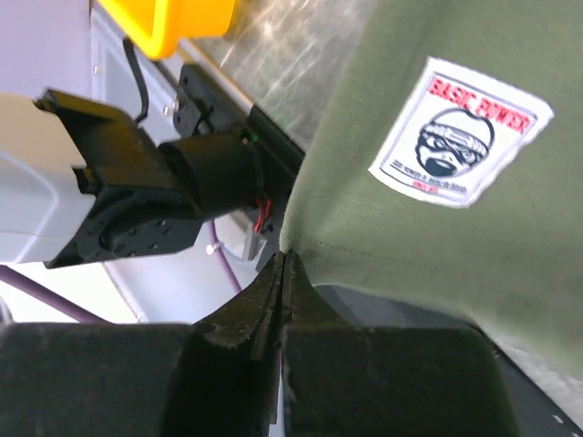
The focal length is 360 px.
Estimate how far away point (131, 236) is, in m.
0.187
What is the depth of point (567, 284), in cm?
16.2
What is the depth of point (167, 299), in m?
0.549
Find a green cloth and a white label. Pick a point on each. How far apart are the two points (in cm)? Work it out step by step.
Green cloth: at (496, 263), depth ≈ 18.0 cm
White label: at (465, 125), depth ≈ 16.4 cm
Offset across the image ≈ 7.0 cm
Depth offset = 18.0 − 16.4 = 1.6 cm
Straight-line distance = √(offset across the image² + depth offset²) = √(7.0² + 1.6²) = 7.2 cm
